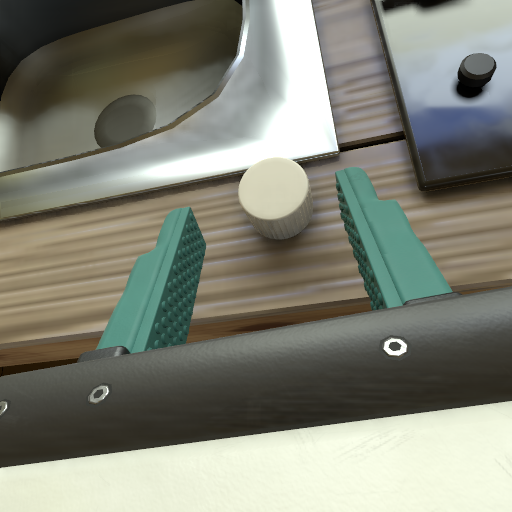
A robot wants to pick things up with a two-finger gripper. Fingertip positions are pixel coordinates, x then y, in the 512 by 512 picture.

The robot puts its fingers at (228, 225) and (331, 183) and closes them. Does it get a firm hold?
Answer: Yes

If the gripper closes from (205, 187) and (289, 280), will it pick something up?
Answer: No

